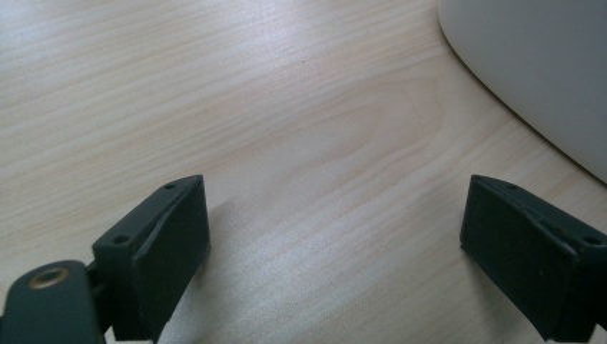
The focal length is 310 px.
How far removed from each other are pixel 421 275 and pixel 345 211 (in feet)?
0.11

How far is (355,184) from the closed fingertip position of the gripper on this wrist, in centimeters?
1.4

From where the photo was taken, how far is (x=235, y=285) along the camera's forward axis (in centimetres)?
10.4

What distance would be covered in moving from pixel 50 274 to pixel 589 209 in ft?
0.55

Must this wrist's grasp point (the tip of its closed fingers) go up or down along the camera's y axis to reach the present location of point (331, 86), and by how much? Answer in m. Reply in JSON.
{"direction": "up", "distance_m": 0.047}

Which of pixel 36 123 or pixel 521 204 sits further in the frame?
pixel 36 123

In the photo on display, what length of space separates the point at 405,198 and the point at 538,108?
0.223 ft

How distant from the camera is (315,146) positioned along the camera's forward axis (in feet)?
0.42

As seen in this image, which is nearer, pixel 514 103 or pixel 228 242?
pixel 228 242

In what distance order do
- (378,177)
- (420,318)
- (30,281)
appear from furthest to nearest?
(378,177)
(420,318)
(30,281)

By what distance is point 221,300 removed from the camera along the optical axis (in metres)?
0.10

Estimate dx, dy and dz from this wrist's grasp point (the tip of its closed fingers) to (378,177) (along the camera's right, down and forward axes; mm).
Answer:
(20, -6, 10)

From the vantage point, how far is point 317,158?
0.13 metres

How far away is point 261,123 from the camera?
0.13 metres

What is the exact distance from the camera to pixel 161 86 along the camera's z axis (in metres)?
0.14

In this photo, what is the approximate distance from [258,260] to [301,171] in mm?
38

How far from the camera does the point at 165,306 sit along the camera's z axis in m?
0.07

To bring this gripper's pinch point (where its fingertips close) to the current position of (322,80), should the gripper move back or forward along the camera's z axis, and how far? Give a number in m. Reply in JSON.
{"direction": "forward", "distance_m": 0.032}

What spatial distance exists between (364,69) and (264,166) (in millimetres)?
70

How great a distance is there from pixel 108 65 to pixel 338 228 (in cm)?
13.5

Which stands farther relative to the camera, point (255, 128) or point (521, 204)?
point (255, 128)

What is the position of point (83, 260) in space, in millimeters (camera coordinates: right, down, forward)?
(-76, 30, 107)

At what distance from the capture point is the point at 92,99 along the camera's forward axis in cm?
14.0

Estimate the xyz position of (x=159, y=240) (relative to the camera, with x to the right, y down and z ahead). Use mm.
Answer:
(-31, 15, 68)

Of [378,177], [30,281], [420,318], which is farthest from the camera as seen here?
[378,177]

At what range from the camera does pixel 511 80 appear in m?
0.13

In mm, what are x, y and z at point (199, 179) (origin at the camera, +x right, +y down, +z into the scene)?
(-30, 2, 89)
